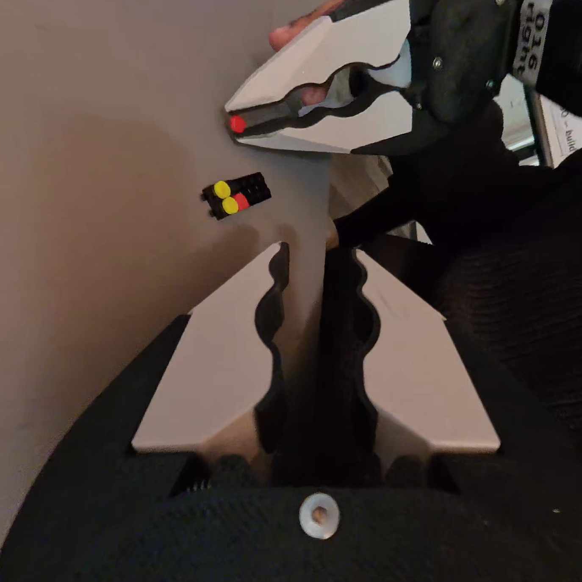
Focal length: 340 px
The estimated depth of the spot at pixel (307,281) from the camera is 222 millimetres.
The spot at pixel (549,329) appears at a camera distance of 182 millimetres.
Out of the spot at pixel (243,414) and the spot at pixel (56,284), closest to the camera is the spot at pixel (243,414).
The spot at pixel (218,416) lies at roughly 71 millimetres from the camera.
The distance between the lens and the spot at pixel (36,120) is 118 millimetres.
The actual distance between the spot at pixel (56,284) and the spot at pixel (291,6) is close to 317 millimetres.
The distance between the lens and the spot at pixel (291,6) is 296 millimetres.
